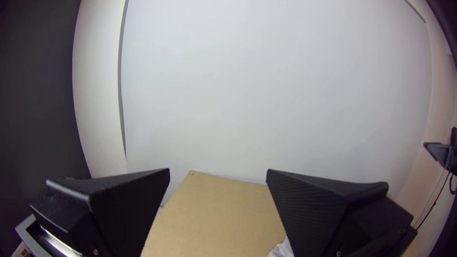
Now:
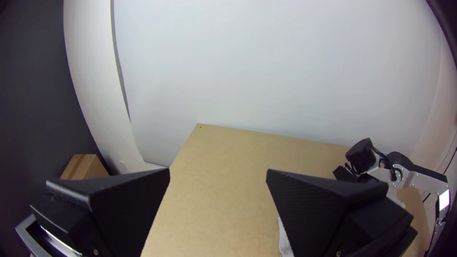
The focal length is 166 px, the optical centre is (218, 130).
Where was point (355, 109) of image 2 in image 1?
[343, 157]
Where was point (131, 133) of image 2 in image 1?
[126, 170]
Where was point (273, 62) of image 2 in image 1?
[266, 117]
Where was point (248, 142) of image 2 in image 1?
[238, 192]
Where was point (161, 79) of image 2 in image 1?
[159, 125]
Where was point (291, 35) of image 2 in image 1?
[284, 92]
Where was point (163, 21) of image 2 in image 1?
[166, 69]
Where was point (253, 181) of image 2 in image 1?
[240, 228]
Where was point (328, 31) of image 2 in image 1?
[319, 85]
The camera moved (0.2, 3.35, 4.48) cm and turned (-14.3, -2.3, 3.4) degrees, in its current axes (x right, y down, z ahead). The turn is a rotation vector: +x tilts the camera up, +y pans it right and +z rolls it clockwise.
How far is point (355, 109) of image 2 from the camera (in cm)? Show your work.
In image 1: (343, 157)
Lens distortion: too large to triangulate
Depth by eye ≈ 51.3 cm
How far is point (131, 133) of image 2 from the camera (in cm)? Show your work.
In image 1: (126, 170)
Lens distortion: too large to triangulate
Depth by eye ≈ 91.1 cm
